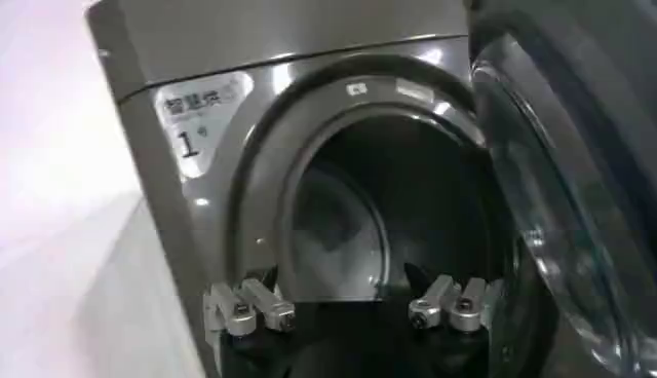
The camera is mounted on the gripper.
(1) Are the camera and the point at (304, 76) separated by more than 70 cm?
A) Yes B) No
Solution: B)
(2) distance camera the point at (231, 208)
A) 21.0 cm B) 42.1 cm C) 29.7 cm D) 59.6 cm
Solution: B)
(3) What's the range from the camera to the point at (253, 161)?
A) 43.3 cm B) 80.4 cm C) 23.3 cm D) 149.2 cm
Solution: A)
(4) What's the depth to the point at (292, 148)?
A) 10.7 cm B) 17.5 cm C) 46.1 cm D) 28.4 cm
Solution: C)
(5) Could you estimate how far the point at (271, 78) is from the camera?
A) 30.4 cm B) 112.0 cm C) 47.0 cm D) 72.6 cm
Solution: C)
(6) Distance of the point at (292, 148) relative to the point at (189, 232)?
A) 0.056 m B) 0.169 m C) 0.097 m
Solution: B)
